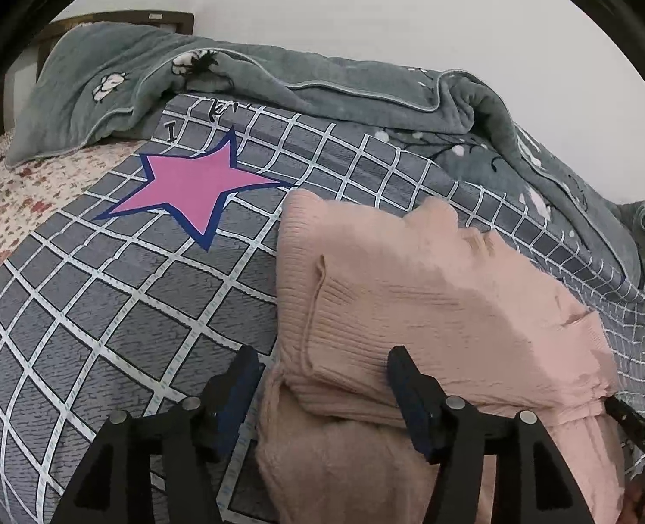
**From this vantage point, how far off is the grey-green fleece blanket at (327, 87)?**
Roughly 30.2 centimetres.

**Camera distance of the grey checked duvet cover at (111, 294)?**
It's roughly 11.7 centimetres from the lens.

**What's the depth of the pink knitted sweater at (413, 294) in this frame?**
It's 14.2 centimetres away.

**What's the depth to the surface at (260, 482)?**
I'd estimate 7.5 centimetres.

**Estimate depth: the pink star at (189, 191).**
That's 20.9 centimetres.

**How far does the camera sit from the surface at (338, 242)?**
Its depth is about 15.3 centimetres.

